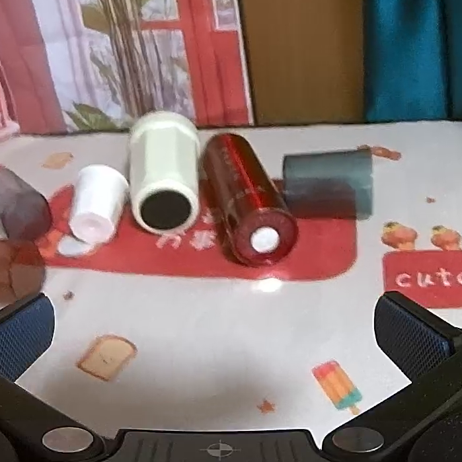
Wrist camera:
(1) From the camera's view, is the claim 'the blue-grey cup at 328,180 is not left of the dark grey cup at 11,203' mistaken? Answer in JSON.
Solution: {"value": "no"}
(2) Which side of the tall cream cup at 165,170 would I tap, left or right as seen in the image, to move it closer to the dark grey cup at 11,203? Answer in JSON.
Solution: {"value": "right"}
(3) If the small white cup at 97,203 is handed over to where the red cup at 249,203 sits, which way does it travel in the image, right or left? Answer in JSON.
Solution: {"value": "right"}
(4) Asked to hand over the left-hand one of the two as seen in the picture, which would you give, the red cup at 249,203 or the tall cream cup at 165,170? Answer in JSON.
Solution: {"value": "the tall cream cup"}
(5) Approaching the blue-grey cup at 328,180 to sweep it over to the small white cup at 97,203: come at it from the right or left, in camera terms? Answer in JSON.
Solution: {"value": "right"}
